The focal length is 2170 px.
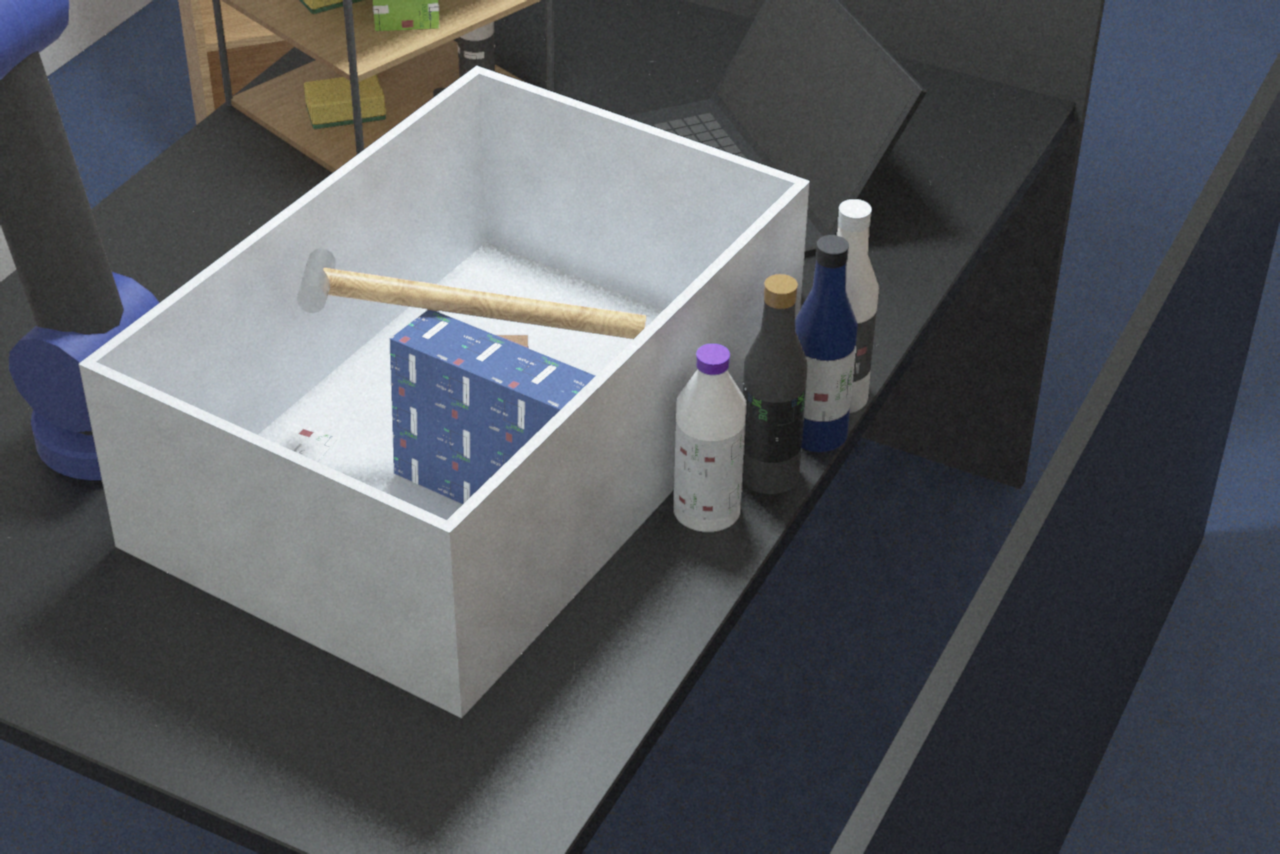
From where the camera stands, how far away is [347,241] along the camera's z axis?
2178 mm

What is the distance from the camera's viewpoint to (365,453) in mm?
2143

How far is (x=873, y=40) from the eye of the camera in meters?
2.403

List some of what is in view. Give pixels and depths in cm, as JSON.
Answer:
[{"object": "box", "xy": [468, 402], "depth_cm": 200.3}]

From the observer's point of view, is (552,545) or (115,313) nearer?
(552,545)

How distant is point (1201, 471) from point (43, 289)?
4.756 ft

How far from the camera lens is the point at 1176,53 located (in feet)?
13.098

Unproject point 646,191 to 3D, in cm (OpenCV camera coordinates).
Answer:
(0.7, -24.4, 224.2)

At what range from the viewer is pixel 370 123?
102.17 inches

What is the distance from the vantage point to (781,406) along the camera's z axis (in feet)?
6.681

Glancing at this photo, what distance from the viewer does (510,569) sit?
1.860m

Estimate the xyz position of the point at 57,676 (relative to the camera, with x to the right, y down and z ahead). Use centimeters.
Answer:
(-51.4, 22.0, 191.4)

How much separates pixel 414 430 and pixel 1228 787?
1.188 metres

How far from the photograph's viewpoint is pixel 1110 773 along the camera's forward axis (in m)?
2.668

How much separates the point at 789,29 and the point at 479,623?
0.983 m

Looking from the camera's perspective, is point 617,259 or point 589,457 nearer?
point 589,457

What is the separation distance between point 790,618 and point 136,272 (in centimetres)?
99.2

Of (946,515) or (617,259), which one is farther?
(946,515)
